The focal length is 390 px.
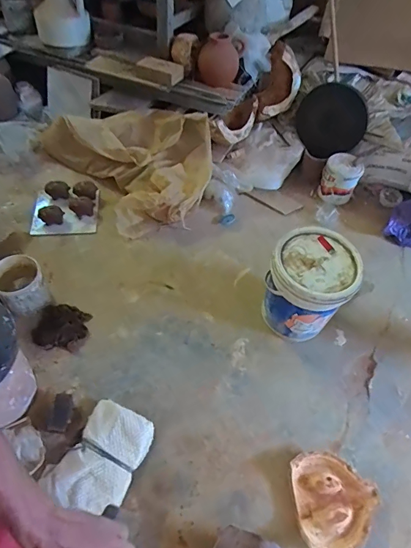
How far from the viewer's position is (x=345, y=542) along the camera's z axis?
1116mm

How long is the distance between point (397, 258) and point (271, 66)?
1034 mm

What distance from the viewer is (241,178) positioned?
1787 millimetres

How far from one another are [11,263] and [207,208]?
0.847 metres

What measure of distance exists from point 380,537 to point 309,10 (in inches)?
81.48

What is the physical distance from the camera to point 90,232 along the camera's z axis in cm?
175.8

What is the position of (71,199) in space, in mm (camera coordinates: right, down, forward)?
(-616, -343, 1819)

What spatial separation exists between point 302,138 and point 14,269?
1399 millimetres

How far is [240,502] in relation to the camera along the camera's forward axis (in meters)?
1.207

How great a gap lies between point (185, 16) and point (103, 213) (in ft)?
2.934

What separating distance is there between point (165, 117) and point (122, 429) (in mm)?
1297

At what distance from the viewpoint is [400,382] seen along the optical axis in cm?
144.2

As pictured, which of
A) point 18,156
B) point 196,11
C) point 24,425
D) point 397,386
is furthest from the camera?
point 18,156

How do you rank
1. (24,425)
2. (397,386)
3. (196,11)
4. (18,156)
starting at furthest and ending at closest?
(18,156) → (196,11) → (397,386) → (24,425)

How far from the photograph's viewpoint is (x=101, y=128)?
5.944 feet

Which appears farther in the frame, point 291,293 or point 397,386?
point 397,386

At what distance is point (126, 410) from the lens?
1.315 metres

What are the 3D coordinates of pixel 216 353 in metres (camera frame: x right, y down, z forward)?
(0.043, 0.304, 1.503)

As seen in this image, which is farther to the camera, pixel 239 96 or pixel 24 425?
pixel 239 96

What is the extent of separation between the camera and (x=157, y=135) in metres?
1.768

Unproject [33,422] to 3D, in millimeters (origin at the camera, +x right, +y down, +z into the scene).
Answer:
(-562, 486, 1292)

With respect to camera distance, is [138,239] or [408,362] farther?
[138,239]

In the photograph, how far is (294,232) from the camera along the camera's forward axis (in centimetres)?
135.8
